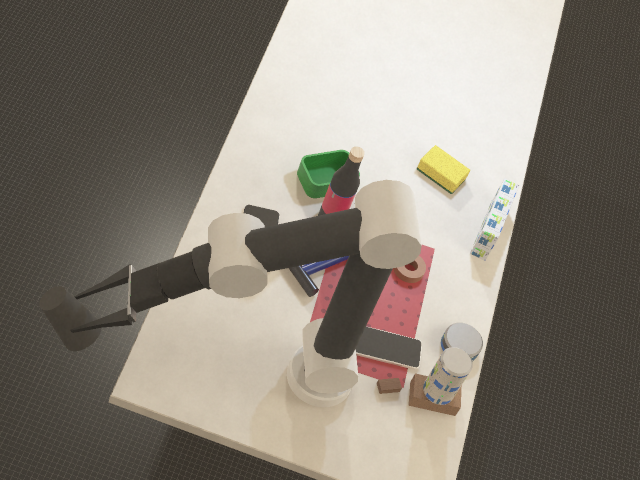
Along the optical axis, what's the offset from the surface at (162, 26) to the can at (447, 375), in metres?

-1.53 meters

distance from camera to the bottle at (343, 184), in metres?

2.69 meters

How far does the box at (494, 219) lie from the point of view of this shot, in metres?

2.82 meters

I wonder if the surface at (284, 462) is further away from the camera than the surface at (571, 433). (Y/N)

N

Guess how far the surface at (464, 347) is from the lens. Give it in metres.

2.65 meters

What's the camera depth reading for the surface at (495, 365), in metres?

3.53 meters

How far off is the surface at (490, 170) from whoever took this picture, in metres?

3.02 meters

